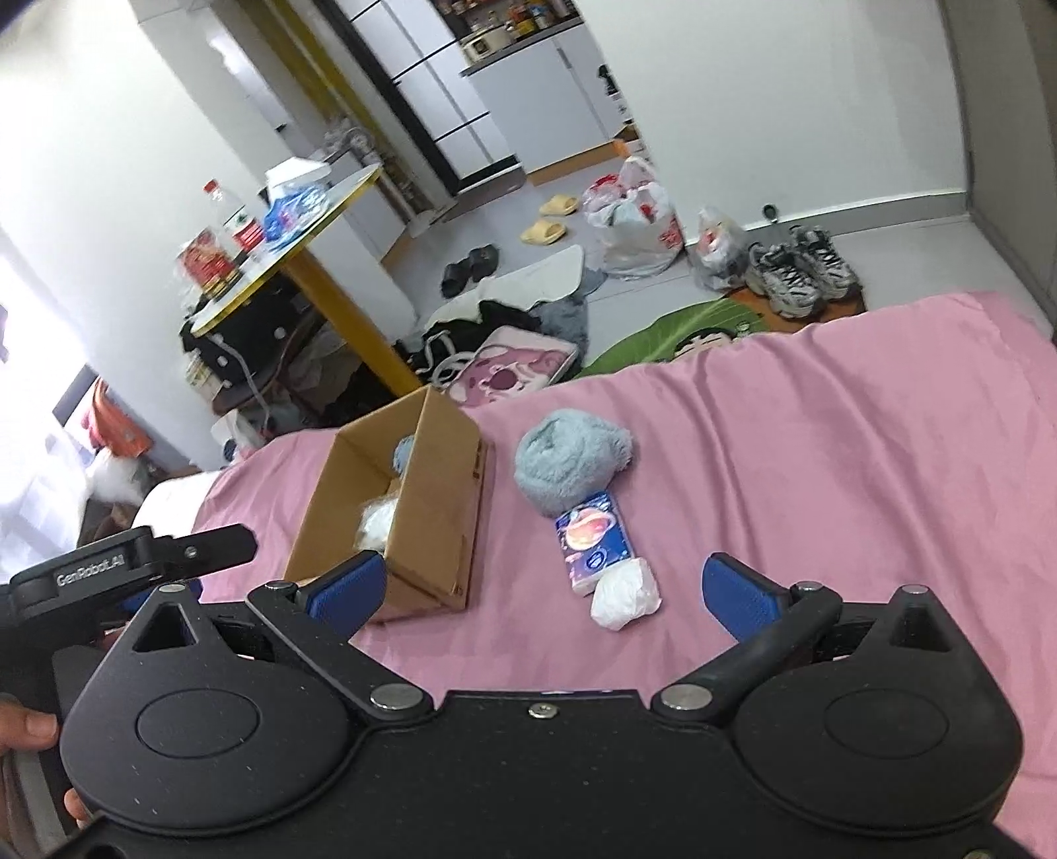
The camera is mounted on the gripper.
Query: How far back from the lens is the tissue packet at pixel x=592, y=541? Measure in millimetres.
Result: 373
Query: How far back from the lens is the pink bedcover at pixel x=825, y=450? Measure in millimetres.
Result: 323
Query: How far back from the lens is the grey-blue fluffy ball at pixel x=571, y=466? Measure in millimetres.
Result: 383
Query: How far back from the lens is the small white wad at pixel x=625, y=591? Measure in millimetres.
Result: 322
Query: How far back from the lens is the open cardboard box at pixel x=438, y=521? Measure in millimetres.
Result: 410
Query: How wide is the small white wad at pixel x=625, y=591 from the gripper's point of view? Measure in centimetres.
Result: 5.1
